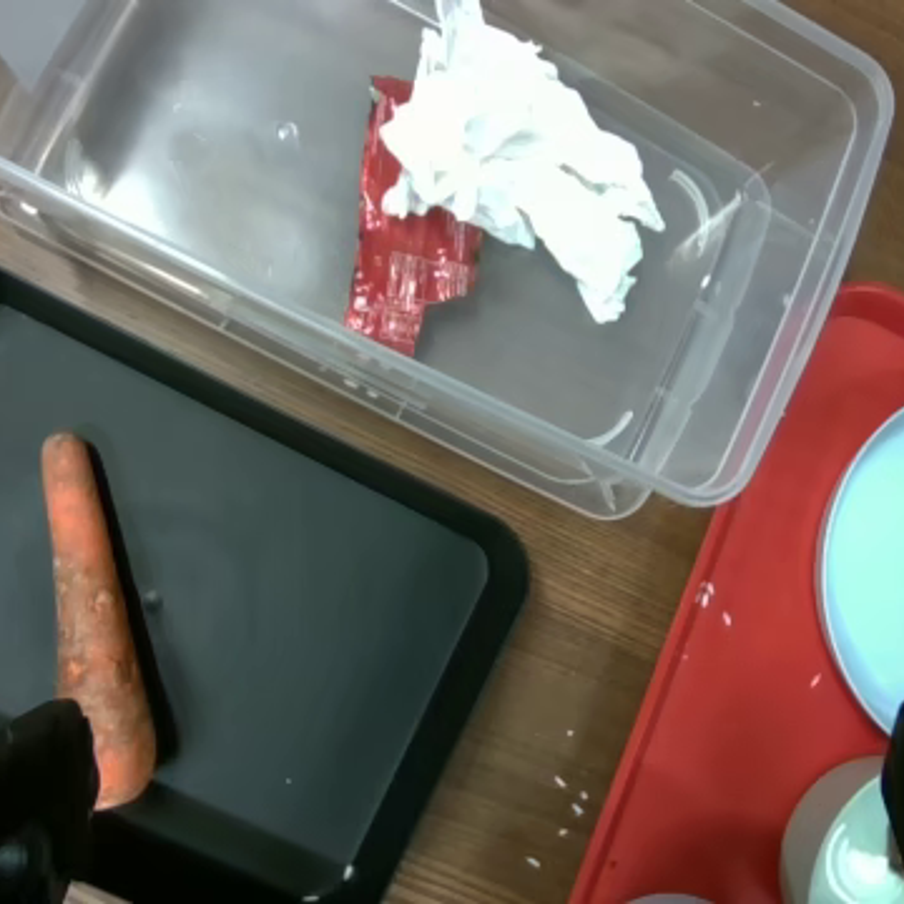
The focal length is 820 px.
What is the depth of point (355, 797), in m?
0.348
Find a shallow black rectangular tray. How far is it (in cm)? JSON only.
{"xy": [330, 586], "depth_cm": 35.3}
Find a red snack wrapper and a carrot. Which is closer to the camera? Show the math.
Red snack wrapper: at (420, 249), depth ~ 34.8 cm
Carrot: at (101, 676), depth ~ 30.8 cm
Compare the depths: 30.8 < 34.8
Closer to the camera: carrot
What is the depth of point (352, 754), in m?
0.349
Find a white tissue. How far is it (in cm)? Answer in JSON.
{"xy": [503, 149], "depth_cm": 34.1}
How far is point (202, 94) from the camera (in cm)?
36.0
